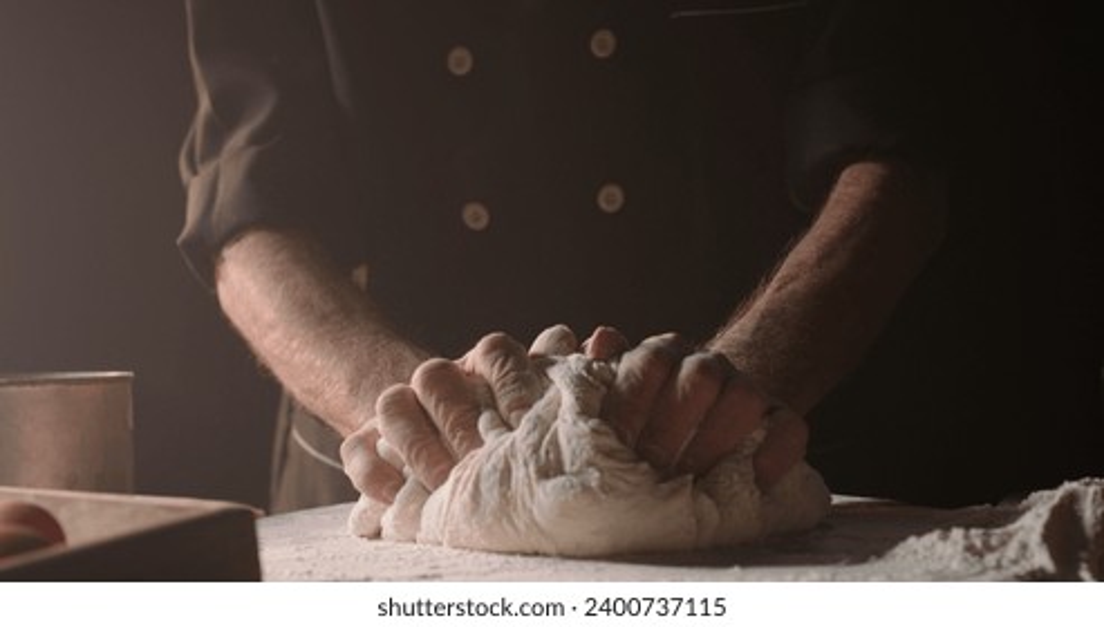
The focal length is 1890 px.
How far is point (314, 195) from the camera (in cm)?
137.1
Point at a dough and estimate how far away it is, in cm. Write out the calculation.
Pixel: (587, 489)
Opposite edges: (363, 498), (829, 498)
Span in the image = 829 - 363 = 466 px
Actual span ≈ 24.0 cm
Distance from the camera = focal length · actual span / span in the image = 1890 · 24.0 / 466 = 97.3 cm
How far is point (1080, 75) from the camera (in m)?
1.397
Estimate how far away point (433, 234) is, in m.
1.433
